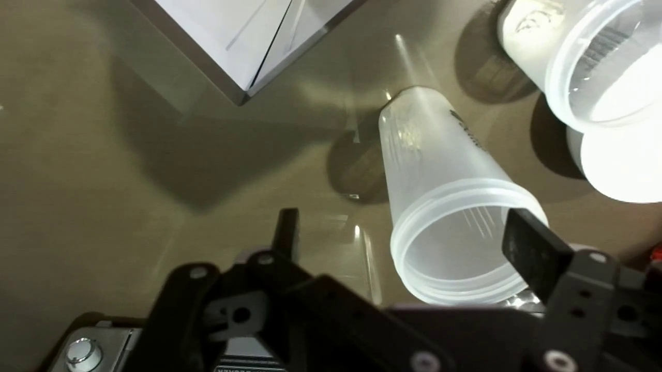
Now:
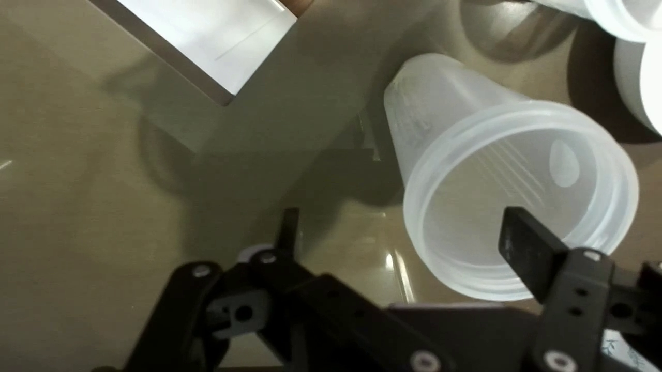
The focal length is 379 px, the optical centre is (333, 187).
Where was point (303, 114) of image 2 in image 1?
[308, 120]
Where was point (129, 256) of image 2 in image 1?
[130, 220]
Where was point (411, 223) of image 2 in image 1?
[396, 248]
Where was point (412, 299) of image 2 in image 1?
[376, 280]
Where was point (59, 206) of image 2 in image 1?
[70, 169]
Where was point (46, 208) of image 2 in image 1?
[57, 170]
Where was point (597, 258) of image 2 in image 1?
on the gripper
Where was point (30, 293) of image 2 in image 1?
[30, 241]
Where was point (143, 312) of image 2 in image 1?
[136, 268]
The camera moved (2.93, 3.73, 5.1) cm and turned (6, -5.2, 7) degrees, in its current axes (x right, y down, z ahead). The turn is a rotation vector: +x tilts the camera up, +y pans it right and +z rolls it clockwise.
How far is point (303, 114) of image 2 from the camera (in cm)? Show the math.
Match in image 1: (308, 120)
Lens distortion: small
With the camera's turn undone = (308, 120) rotated by (-6, 5.2, -7) degrees = (337, 162)
Disparity in y = 162 − 114 = 48 px
Pixels from centre = 162 − 187 = -25 px
Depth = (focal length × move down − pixels from centre × move ahead) / disparity = (379 × 3.73 − (-25) × 5.1) / 48 = (1413.67 − (-127.5)) / 48 = 1541.17 / 48 = 32.1 cm
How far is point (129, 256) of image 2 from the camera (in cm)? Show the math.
Match in image 1: (130, 220)
Lens distortion: small
With the camera's turn undone = (130, 220) rotated by (-6, 5.2, -7) degrees = (177, 280)
Disparity in x = 177 − 129 = 48 px
Pixels from centre = 177 − 333 = -156 px
Depth = (focal length × move right − pixels from centre × move ahead) / disparity = (379 × 2.93 − (-156) × 5.1) / 48 = (1110.47 − (-795.6)) / 48 = 1906.07 / 48 = 39.7 cm
